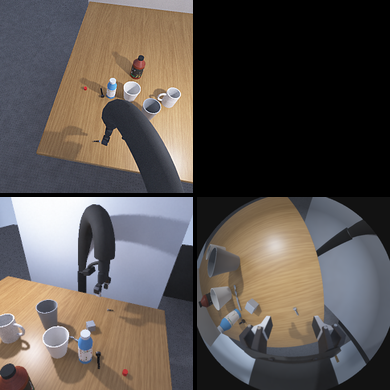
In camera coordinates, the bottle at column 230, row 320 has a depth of 5 inches.
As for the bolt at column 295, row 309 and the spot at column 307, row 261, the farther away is the bolt at column 295, row 309.
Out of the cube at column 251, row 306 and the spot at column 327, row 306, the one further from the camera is the spot at column 327, row 306.
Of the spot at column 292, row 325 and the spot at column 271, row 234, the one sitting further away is the spot at column 292, row 325.
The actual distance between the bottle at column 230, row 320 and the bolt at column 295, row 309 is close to 10 inches.
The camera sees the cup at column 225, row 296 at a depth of 5 inches.
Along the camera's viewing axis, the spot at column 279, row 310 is 8 inches out.
